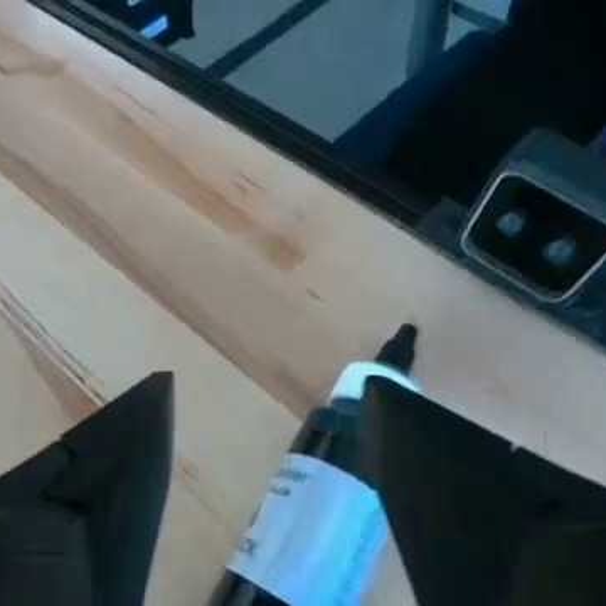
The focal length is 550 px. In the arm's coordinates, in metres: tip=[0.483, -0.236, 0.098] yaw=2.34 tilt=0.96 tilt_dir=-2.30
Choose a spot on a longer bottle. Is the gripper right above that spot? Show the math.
Longer bottle: at (324, 495)
Going straight down, the gripper lands at: (284, 482)
Offset right in the image ≈ 0.011 m
Offset up in the image ≈ -0.005 m
Image right, in the arm's axes = (cos(yaw), sin(yaw)) = (cos(2.34), sin(2.34)) = (-0.696, 0.718)
Image up, in the arm's axes = (-sin(yaw), cos(yaw)) = (-0.718, -0.696)
Move = offset right × image right + offset up × image up = 0.011 × (-0.696, 0.718) + (-0.005) × (-0.718, -0.696) = (-0.004, 0.011) m
New position = tip + move = (0.483, -0.236) + (-0.004, 0.011) = (0.479, -0.225) m
Distance to move = √((-0.004)² + 0.011²) = 0.012 m
Lined up (within 0.02 m)? 0.012 < 0.02, so yes
